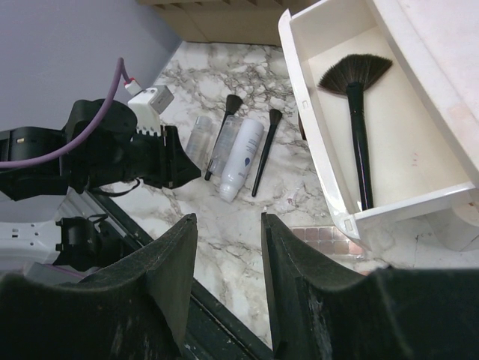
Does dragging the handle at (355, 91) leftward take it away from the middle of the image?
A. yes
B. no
B.

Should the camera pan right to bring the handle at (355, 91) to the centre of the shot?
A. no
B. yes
B.

